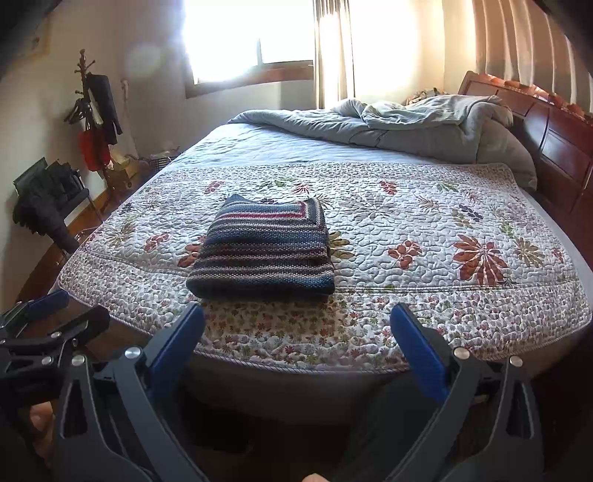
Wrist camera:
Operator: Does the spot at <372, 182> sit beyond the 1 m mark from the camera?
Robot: no
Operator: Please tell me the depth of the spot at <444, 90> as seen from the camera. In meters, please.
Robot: The spot at <444, 90> sits about 1.53 m away.
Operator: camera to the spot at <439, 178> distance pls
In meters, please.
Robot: Roughly 0.71 m.
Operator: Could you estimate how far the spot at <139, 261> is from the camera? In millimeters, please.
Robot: It's roughly 470 mm from the lens.
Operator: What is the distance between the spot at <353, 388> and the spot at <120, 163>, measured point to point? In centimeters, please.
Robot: They're about 288 cm apart.
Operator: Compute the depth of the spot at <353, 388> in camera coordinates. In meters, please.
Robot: The depth is 0.28 m.
